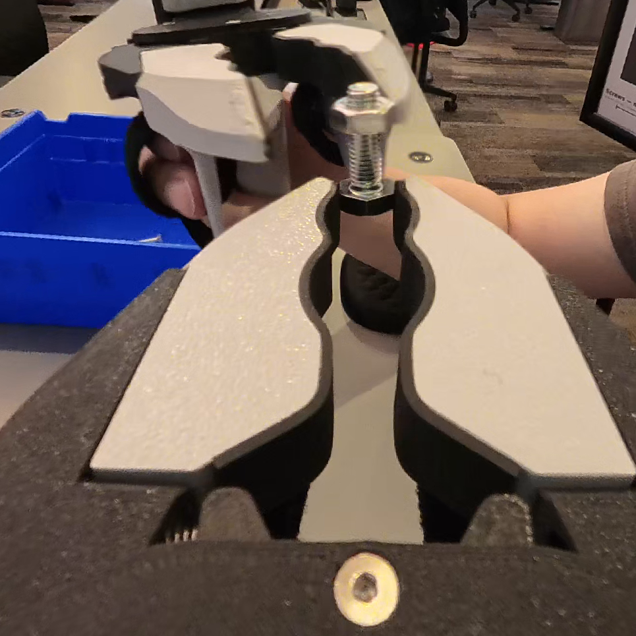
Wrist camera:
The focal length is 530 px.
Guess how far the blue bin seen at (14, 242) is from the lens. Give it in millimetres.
392
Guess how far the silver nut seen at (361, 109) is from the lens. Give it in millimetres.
112
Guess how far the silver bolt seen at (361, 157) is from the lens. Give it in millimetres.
119
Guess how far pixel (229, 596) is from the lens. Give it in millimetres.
56
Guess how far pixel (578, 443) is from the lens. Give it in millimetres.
68
